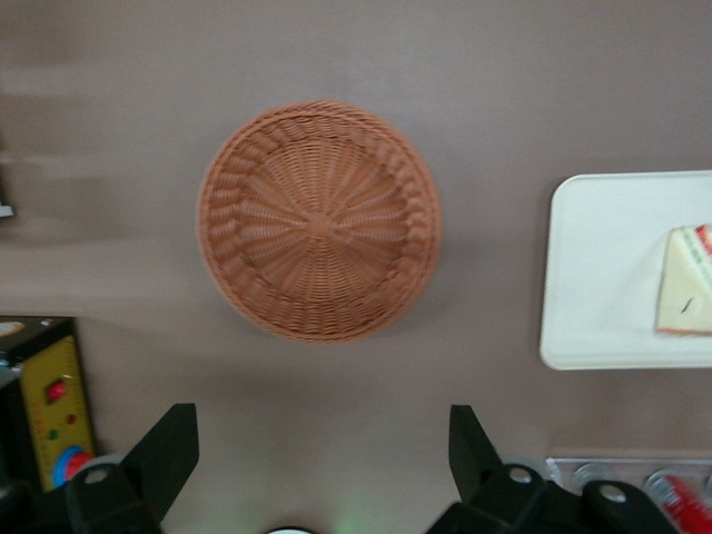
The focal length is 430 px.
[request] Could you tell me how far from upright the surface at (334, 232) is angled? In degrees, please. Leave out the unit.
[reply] 88
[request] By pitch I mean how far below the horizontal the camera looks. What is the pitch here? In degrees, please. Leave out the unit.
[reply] 76
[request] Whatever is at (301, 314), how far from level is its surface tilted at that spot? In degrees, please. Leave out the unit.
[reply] 50
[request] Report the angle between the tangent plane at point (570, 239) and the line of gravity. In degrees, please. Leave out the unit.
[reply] 89
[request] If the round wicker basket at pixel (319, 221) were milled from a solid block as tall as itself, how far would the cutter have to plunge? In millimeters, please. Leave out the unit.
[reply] 46
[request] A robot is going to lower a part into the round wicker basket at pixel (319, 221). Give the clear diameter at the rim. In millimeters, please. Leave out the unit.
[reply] 274
